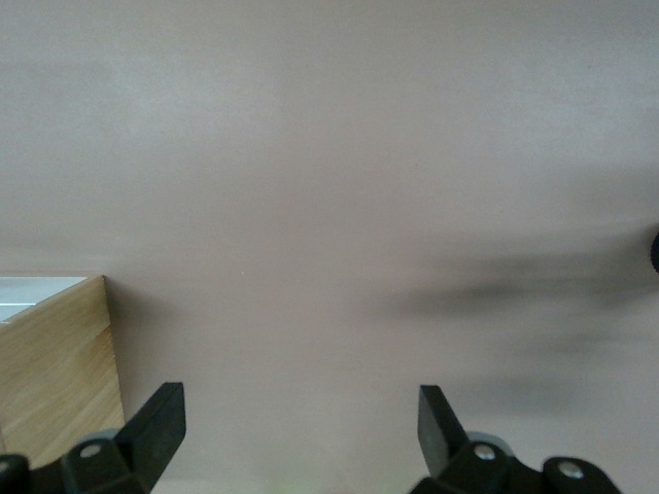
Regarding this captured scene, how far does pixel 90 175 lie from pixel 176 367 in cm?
29.0

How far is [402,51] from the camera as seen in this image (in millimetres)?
477

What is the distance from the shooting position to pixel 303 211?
52.3cm

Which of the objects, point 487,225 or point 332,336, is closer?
point 487,225

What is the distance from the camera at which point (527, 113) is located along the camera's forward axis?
49.3 centimetres

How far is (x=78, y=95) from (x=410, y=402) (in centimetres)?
61.0

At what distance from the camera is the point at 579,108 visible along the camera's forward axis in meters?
0.491

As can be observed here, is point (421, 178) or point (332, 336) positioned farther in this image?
point (332, 336)

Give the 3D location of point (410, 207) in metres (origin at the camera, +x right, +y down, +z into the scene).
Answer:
(0.102, -0.054, 0.521)

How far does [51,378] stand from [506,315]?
57.1 centimetres

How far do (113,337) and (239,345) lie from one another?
7.07 inches

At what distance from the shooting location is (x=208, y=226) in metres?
0.528

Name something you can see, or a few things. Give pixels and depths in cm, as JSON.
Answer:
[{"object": "cabinet", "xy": [57, 360], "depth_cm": 45.0}]

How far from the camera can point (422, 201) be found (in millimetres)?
519

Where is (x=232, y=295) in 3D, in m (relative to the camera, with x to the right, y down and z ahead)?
(-0.138, 0.065, 0.551)

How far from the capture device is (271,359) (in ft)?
1.881

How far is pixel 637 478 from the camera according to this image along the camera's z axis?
617 mm

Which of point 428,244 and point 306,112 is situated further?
point 428,244
